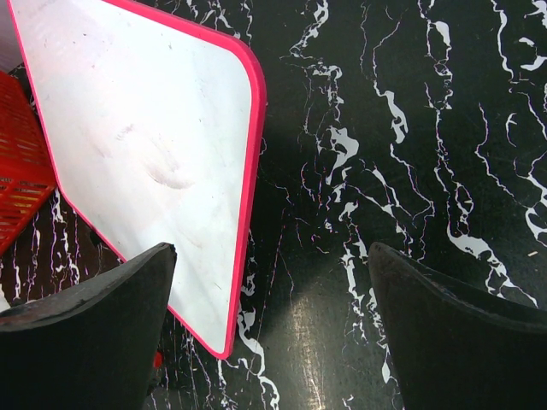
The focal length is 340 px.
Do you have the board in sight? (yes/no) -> Yes.
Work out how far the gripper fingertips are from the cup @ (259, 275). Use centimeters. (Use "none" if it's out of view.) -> none
